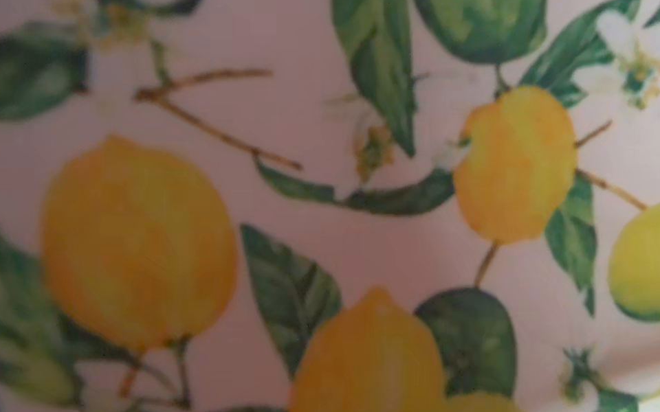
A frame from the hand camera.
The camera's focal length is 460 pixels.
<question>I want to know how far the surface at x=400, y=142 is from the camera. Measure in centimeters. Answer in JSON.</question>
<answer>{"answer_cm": 7}</answer>
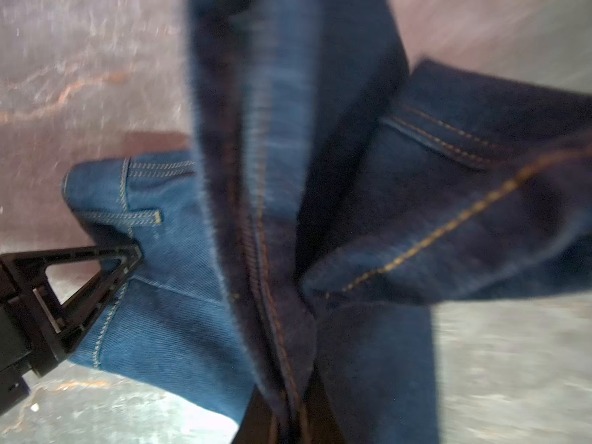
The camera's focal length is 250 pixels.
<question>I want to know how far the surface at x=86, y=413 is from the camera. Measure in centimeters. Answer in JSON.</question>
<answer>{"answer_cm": 22}</answer>
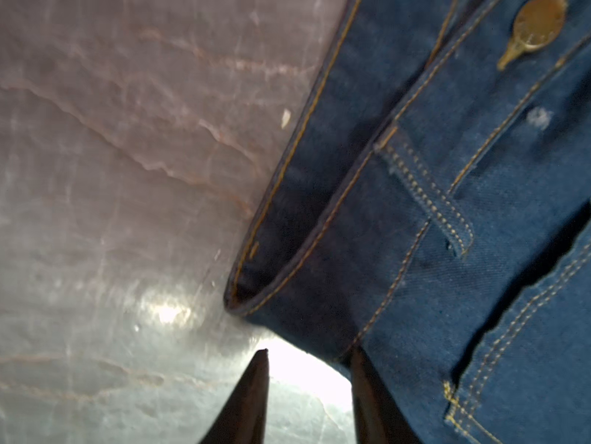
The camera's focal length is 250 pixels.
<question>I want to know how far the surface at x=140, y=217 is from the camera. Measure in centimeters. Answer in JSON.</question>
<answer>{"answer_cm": 10}</answer>
